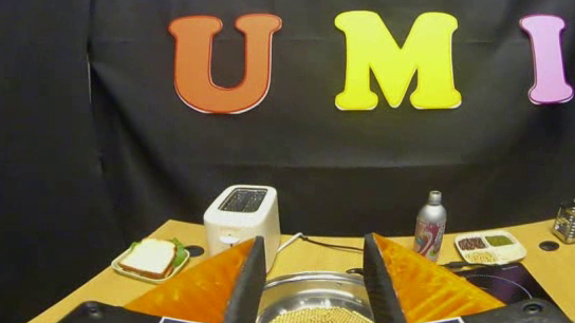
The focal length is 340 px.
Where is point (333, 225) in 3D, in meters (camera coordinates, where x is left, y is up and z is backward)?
(-0.124, -0.207, -0.933)

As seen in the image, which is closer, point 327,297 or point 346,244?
point 327,297

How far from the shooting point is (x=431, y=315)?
81mm

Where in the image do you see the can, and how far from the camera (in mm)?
(429, 225), 624 mm

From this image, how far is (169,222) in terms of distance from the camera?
2.917 feet

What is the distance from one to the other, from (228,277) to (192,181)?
86.0 centimetres

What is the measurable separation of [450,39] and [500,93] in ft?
0.730

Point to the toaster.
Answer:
[242,216]

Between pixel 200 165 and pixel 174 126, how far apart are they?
0.140m

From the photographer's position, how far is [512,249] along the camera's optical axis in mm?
601

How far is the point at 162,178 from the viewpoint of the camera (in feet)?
3.115

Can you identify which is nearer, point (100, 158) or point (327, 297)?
point (327, 297)

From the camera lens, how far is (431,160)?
856mm

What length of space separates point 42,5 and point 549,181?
149.9cm

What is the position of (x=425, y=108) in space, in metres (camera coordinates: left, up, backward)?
(-0.364, 0.151, -0.830)

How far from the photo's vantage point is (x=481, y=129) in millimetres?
811

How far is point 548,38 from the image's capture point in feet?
2.286

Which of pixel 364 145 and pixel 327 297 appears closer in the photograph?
pixel 327 297

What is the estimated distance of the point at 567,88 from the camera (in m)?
0.704
